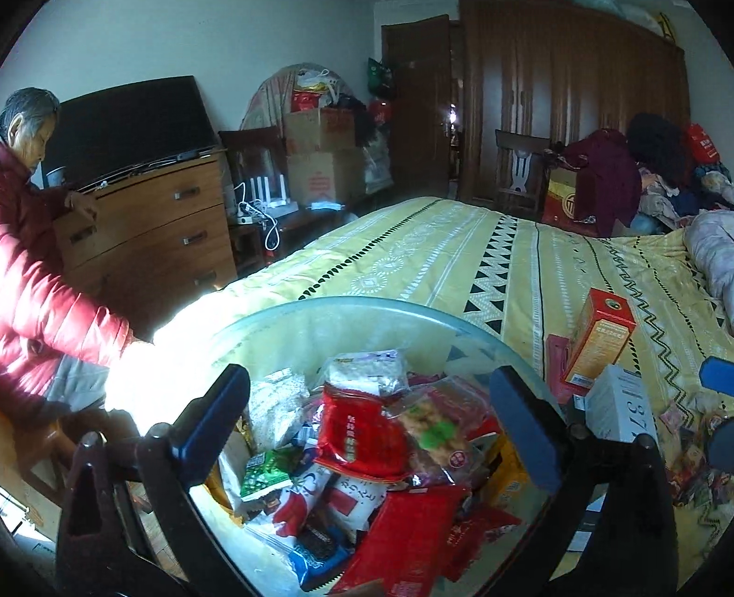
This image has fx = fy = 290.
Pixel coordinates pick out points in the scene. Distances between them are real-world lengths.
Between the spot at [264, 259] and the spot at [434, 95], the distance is 2001 mm.
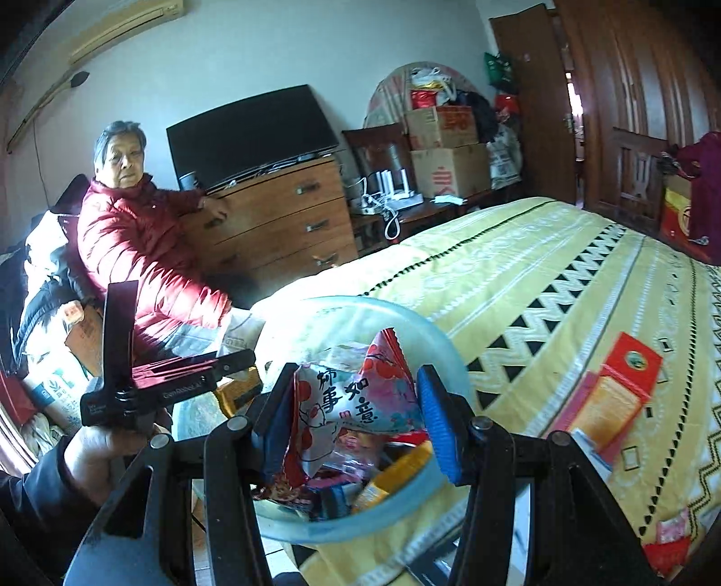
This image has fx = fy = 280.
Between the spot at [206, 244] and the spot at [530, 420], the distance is 1227 mm.
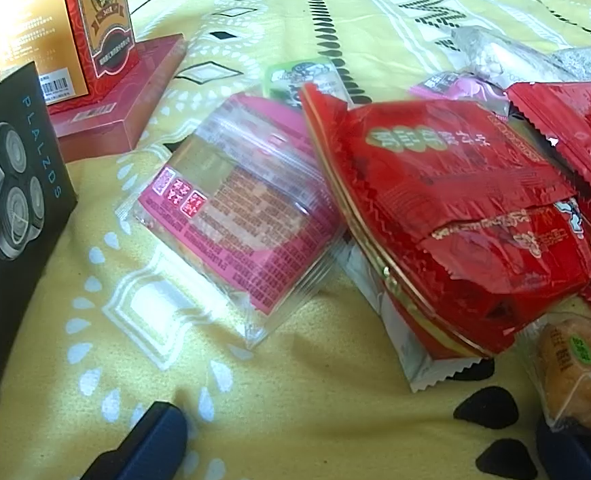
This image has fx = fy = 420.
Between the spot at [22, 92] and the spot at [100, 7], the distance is 119 mm.
